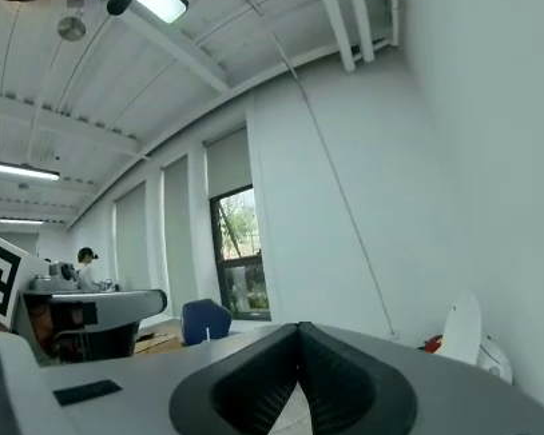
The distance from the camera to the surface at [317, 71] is 164.9 cm.
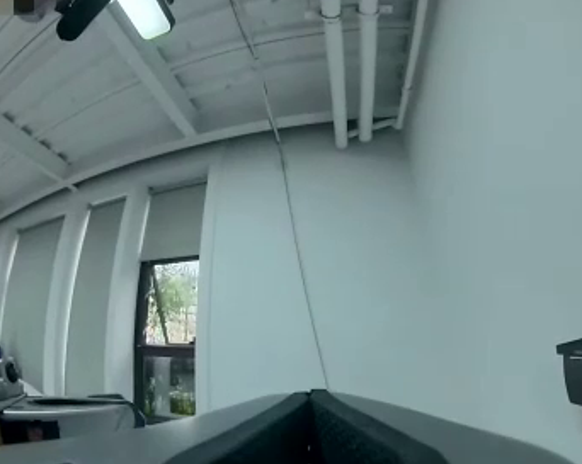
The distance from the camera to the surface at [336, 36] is 114.0 cm.
